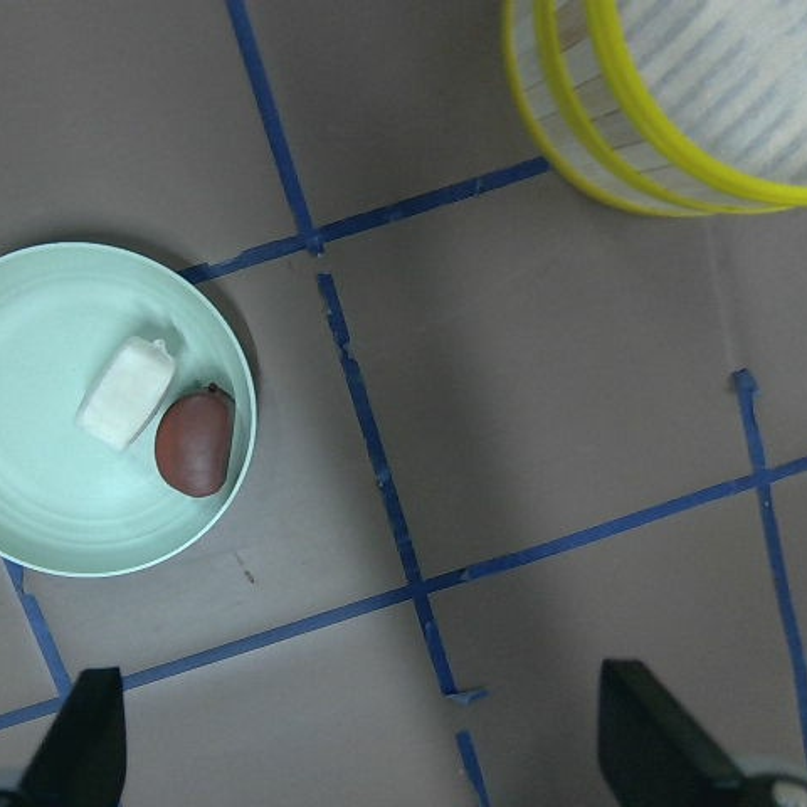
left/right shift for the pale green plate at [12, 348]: 182 millimetres left.
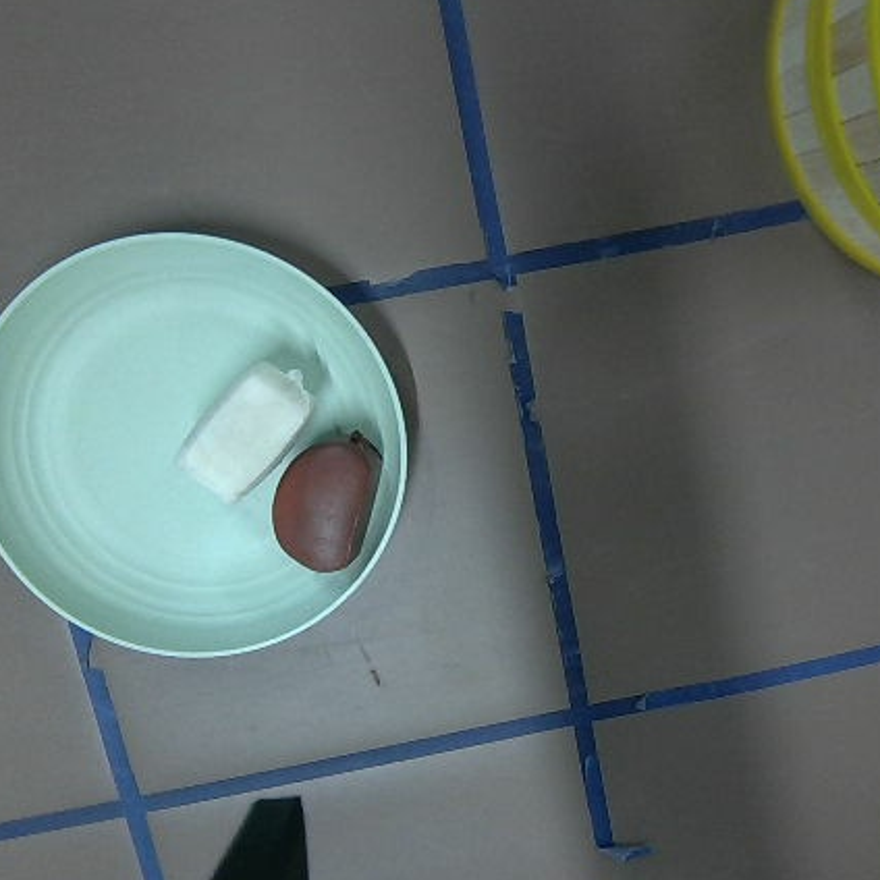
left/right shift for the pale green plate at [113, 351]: 205 millimetres left.
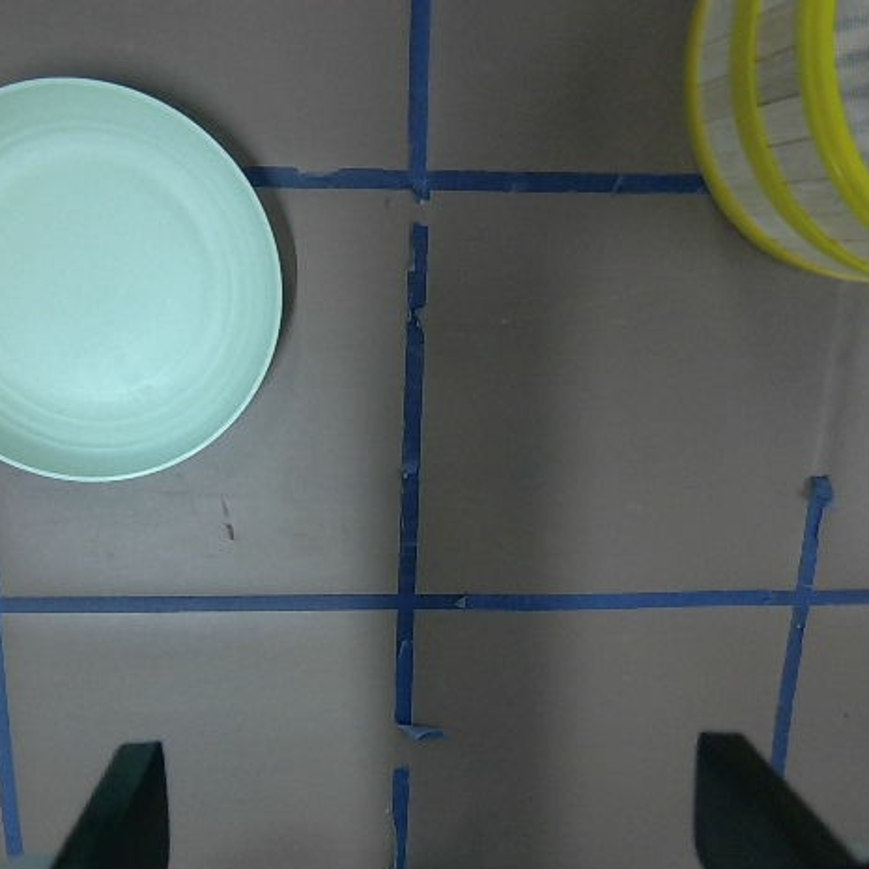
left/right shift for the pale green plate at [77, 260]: 161 millimetres left.
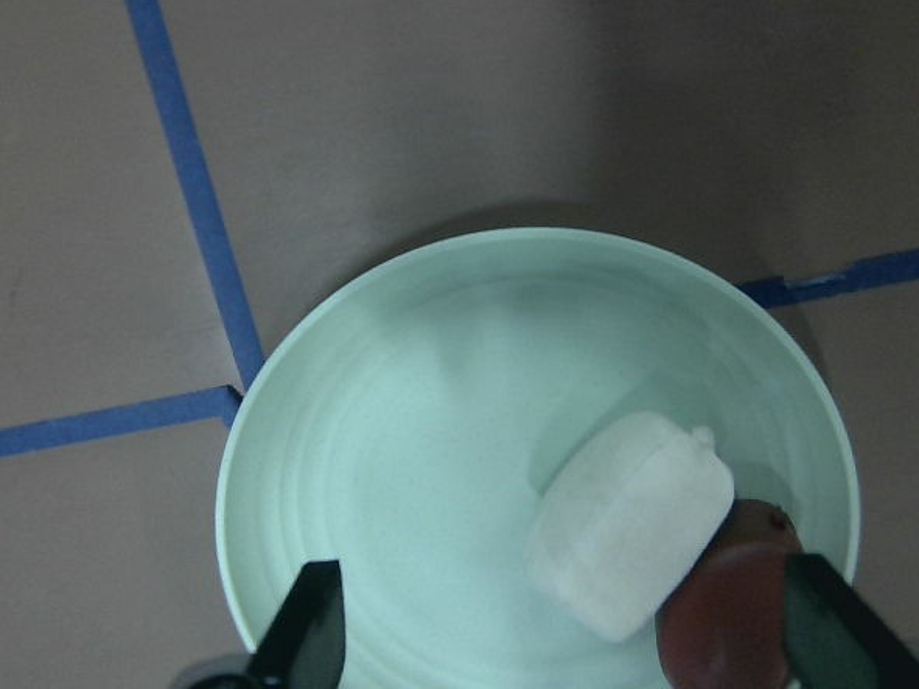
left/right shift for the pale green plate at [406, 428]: 45 millimetres left.
